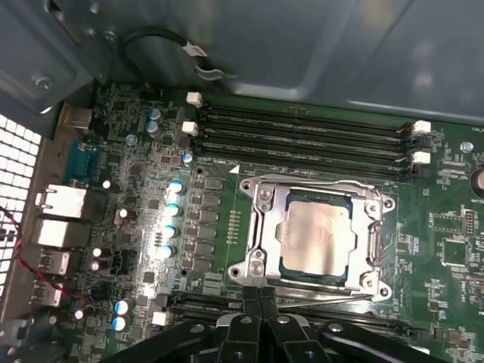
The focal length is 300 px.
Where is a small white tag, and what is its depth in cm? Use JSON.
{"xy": [193, 51], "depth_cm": 17.0}
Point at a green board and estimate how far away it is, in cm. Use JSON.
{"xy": [432, 264], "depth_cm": 19.0}
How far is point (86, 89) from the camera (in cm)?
19.4
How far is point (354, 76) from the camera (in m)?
0.17
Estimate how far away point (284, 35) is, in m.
0.15
